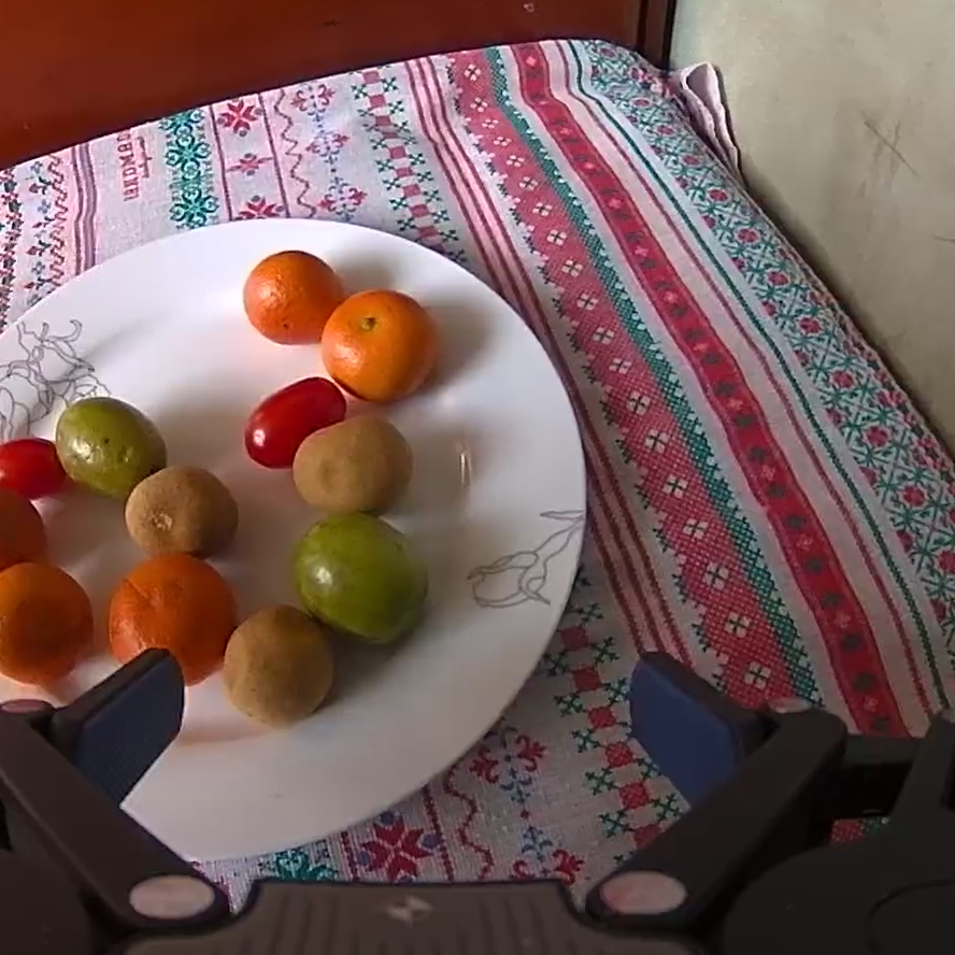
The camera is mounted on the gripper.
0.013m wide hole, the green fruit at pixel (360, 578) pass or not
Nope
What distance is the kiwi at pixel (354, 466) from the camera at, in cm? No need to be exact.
20cm from the camera.
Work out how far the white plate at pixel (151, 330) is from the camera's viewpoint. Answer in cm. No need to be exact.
It's roughly 26cm from the lens.
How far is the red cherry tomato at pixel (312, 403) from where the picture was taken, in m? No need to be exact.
Around 0.22m.
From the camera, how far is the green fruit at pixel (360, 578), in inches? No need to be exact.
Estimated at 7in.
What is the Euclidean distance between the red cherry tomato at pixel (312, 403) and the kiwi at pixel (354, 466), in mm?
Close to 29mm.
